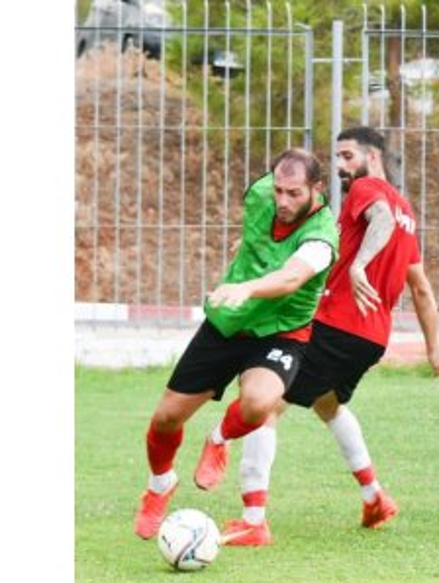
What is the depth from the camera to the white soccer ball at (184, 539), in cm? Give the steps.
Edge pixels: (156, 539), (221, 539)
Actual size parallel to the image plane ≈ 18.9 cm
Size in the image = 221 − 156 = 65 px
Focal length ≈ 4570 px
Depth = focal length × actual size ÷ size in the image = 4570 × 18.9 ÷ 65 = 1328.8 cm
